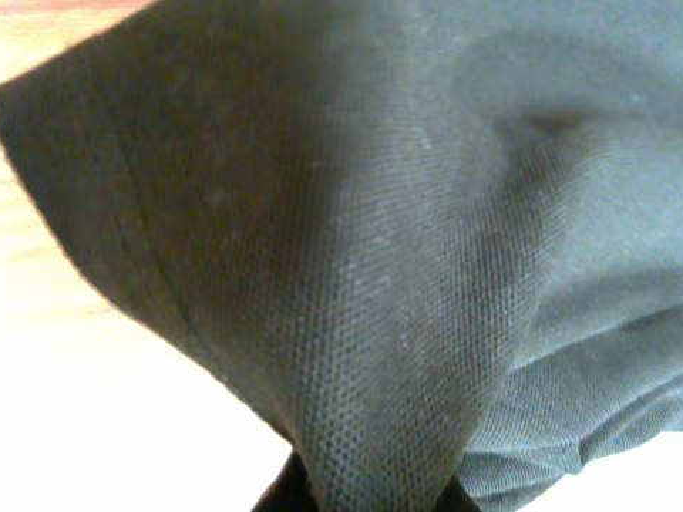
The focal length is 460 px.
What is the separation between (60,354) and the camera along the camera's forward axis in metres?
0.162

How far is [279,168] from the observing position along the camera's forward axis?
8.6 centimetres

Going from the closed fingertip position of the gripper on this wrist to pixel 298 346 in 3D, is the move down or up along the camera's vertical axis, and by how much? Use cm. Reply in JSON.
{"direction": "up", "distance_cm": 2.0}

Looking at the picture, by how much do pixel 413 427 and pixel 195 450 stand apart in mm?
146

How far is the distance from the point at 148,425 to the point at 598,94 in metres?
0.202

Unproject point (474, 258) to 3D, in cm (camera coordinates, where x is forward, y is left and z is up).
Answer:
(9.3, -2.7, 0.0)

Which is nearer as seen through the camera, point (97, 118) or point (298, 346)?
point (298, 346)

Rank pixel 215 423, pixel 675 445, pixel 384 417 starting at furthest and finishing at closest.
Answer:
pixel 675 445
pixel 215 423
pixel 384 417

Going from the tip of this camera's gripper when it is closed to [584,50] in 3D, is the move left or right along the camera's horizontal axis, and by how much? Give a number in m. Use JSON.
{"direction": "right", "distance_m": 0.072}

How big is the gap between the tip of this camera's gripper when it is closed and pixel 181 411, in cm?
11.2

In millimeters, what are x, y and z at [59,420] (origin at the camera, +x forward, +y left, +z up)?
(173, 102, -60)

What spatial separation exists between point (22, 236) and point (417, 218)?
0.123m

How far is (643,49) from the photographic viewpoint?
0.144 m

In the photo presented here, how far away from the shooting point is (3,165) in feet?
0.439

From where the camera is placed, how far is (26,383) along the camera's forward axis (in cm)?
16.4

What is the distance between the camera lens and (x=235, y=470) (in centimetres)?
19.8

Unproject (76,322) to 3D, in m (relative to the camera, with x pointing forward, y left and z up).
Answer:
(0.157, 0.087, -0.022)

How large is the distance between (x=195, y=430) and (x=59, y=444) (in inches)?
1.91

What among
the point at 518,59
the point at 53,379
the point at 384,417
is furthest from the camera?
the point at 53,379

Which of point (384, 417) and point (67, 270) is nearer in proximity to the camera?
point (384, 417)

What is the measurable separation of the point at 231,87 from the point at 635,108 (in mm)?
136

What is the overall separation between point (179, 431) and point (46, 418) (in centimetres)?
4.6

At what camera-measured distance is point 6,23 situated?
120mm

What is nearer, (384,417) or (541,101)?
(384,417)

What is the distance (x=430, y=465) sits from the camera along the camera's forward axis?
6.6 centimetres

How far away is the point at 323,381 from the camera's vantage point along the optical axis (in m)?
0.071

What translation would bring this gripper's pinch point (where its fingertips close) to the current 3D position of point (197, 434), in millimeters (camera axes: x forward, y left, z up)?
(92, 63, -37)
